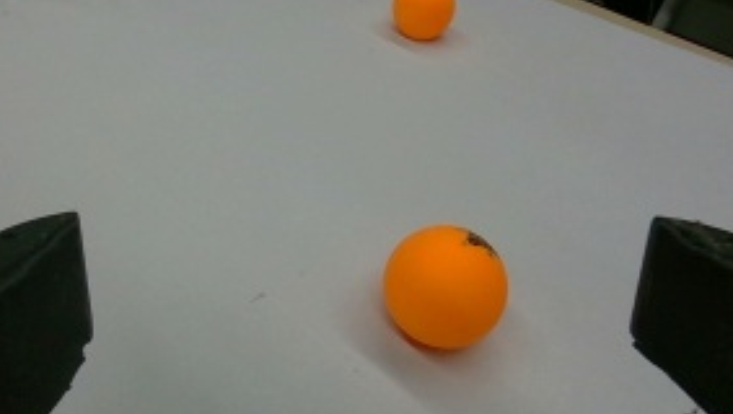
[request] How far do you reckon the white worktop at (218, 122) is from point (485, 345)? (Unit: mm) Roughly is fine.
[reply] ~156 millimeters
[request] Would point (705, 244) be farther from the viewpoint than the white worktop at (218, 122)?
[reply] No
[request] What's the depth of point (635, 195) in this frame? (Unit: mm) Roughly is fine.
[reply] ~281 millimeters
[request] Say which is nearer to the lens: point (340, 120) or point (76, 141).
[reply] Point (76, 141)
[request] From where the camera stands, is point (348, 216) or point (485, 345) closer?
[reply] Point (485, 345)
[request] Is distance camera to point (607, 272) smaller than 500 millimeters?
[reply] Yes
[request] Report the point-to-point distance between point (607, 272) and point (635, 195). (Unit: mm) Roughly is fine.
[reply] ~63 millimeters
